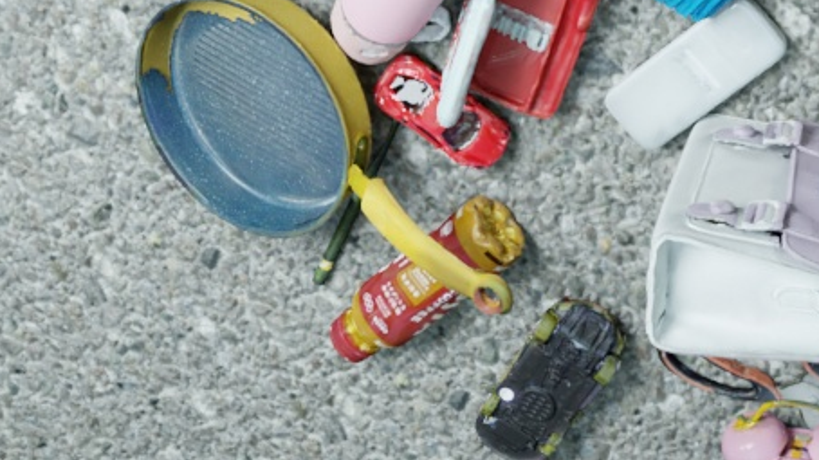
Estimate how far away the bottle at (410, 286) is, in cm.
126.6
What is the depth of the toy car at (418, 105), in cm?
121.8
